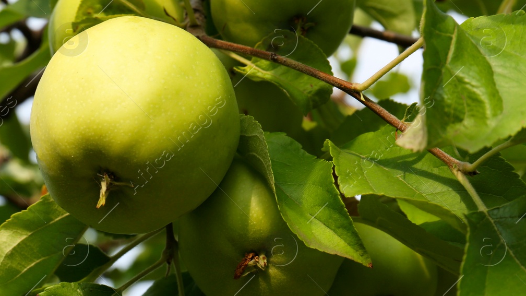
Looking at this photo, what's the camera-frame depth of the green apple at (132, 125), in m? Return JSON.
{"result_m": 0.317}
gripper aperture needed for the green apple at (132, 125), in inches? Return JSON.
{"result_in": 2.9}
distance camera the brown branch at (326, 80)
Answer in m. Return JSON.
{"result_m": 0.343}
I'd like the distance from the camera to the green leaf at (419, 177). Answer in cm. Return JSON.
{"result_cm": 33.3}
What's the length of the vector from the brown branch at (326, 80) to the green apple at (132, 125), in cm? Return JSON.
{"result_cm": 7.4}
